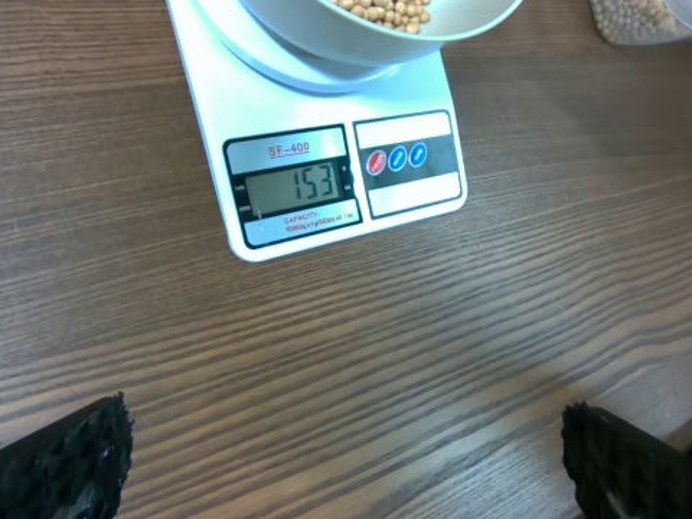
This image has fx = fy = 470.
Question: Would lining up on the scale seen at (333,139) mean heading right? Return a boolean.
Answer: False

Question: fingers to the bowl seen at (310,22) how far
[cm]
Answer: 15.7 centimeters

Question: From the fingertips, how far forward (along the gripper axis) is the scale (cm)?
Answer: 18.5 centimeters

Question: How should the TCP move vertically in its camera image, up or down, to point straight at the scale?
Answer: Up

